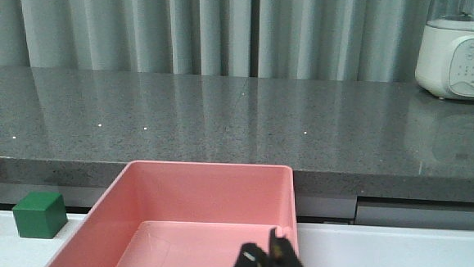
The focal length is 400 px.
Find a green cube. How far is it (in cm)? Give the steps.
Pixel: (41, 216)
Edges: (38, 237), (40, 192)
Apparent span = sqrt((40 - 38)**2 + (237 - 192)**2) = 45 px
Actual span ~ 6.6 cm
Distance = focal length * actual span / apparent span = 400 * 6.6 / 45 = 58.7 cm
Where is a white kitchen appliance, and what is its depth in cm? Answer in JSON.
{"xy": [470, 47], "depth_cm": 90.6}
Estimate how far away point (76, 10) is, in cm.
117.8
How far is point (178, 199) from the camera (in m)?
0.612
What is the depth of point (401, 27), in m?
1.125
